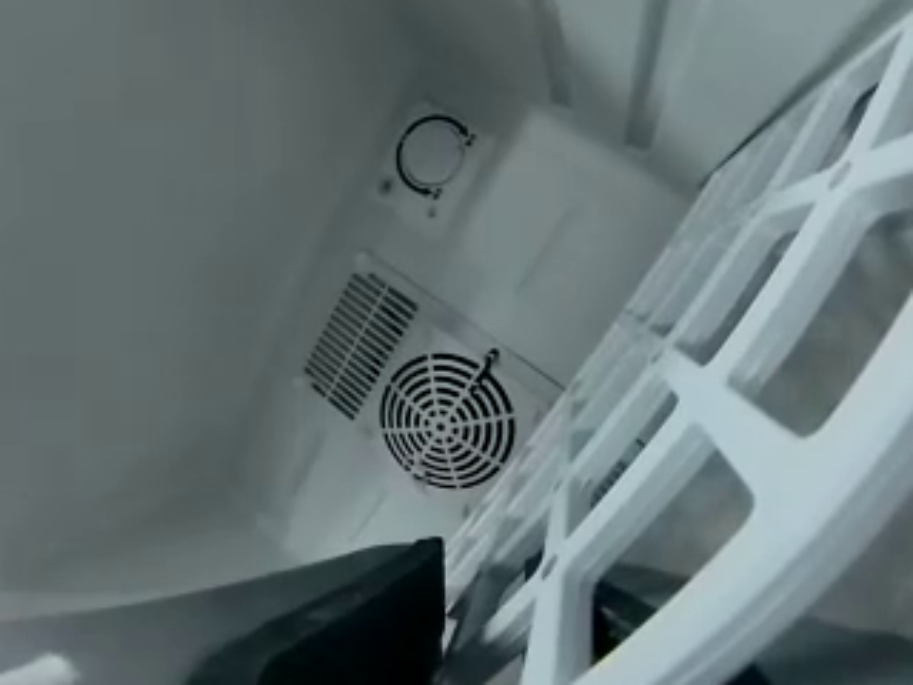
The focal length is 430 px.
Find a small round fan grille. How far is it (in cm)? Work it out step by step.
Position in the image: (443, 412)
Opposite edges: (447, 355), (447, 486)
Size in pixels = 486 - 355 = 131 px
Actual size: about 7.5 cm
Depth = focal length * actual size / size in pixels = 430 * 7.5 / 131 = 24.6 cm
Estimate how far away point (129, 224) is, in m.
0.138
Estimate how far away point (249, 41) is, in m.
0.131
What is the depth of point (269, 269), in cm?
22.4
